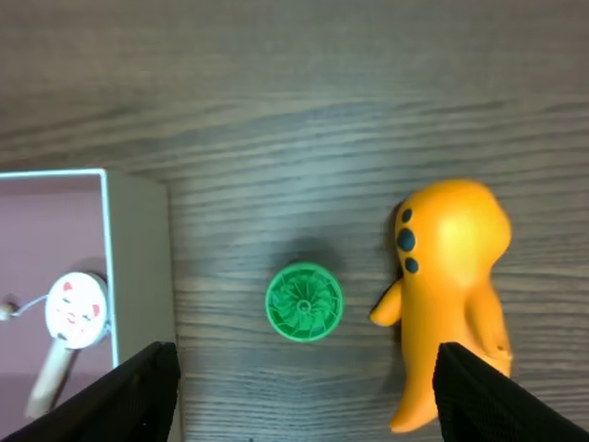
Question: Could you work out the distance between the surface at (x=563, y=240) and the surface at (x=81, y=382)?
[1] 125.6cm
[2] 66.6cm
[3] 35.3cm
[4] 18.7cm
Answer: [3]

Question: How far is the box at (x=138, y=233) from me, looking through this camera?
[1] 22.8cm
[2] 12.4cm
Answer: [1]

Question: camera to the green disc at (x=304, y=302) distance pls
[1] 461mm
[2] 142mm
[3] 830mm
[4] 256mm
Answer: [4]

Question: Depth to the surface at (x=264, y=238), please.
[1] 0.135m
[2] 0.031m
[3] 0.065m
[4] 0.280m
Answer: [4]

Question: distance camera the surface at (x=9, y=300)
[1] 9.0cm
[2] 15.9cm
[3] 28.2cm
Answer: [3]

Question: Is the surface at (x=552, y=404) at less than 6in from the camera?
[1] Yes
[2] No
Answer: [2]

